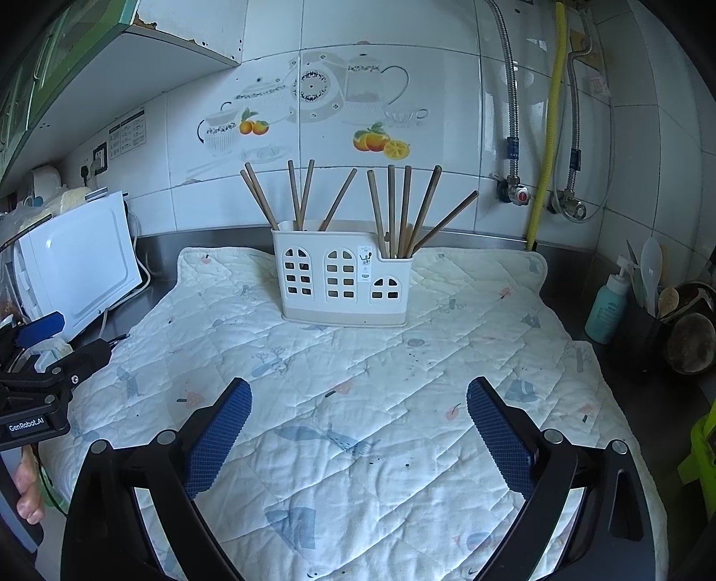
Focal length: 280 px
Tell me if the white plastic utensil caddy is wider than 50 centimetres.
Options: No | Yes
No
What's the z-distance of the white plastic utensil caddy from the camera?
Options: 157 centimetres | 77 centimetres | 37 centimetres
37 centimetres
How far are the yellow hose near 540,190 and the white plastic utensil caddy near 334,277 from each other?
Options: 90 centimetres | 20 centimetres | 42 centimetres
42 centimetres
